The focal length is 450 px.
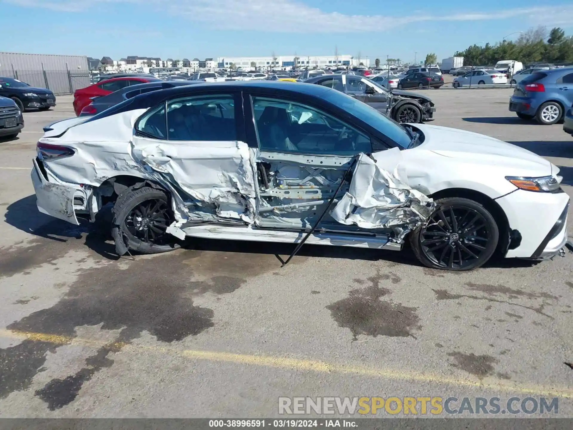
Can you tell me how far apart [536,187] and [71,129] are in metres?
4.55

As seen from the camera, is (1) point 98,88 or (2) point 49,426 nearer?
(2) point 49,426

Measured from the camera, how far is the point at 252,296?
3947 millimetres

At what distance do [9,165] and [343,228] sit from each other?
7.74 metres

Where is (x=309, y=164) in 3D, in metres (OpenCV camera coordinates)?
(0.21, -0.46, 4.12)

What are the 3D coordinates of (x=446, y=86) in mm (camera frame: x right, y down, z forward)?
(12863, -10322, 36156)

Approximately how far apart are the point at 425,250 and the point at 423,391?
1701mm

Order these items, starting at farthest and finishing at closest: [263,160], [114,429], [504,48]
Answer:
[504,48], [263,160], [114,429]

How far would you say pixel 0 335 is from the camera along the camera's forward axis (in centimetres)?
344

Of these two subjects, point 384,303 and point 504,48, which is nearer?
point 384,303

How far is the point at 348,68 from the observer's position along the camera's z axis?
5022cm

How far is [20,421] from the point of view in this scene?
2607 millimetres

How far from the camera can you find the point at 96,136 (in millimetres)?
4566

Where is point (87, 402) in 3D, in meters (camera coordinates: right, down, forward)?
(-1.21, 1.14, 2.74)

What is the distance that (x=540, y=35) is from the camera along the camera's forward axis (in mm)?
68750

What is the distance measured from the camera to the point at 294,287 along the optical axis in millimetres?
4066

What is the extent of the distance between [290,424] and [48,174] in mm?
3685

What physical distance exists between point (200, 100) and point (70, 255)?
2213 millimetres

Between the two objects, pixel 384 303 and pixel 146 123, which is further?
pixel 146 123

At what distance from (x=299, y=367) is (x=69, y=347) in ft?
5.56

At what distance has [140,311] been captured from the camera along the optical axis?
148 inches

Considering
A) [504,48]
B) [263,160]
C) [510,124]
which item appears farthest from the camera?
[504,48]

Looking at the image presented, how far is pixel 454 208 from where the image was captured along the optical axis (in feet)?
13.2
